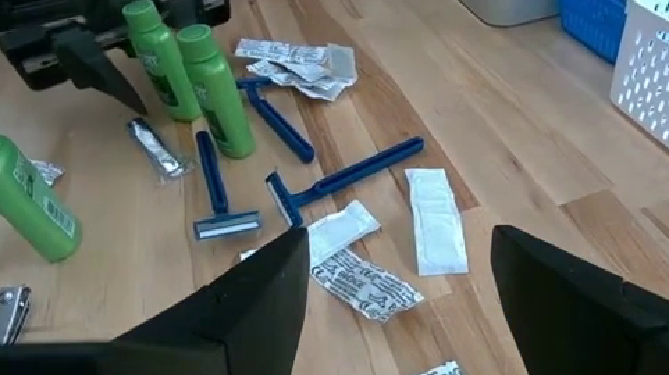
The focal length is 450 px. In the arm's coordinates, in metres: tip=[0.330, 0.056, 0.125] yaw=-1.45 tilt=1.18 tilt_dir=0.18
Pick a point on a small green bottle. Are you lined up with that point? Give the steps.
Small green bottle: at (212, 79)
Where the gripper would land, going straight down: below the picture
Offset right in the picture: about -0.120 m
Offset up in the picture: about 0.185 m
Picture right, in the arm's axes = (cos(yaw), sin(yaw)) = (cos(-1.45), sin(-1.45)) = (0.121, -0.993)
Picture up, in the arm's axes = (-sin(yaw), cos(yaw)) = (0.993, 0.121)
Move = offset right * picture right + offset up * picture up = -0.120 * (0.121, -0.993) + 0.185 * (0.993, 0.121) = (0.169, 0.142) m
Goal = tip + move = (0.330, 0.056) + (0.169, 0.142) = (0.499, 0.198) m
Length of the move = sqrt(0.169^2 + 0.142^2) = 0.221 m
Lined up (within 0.02 m)? 0.221 >= 0.02, so no
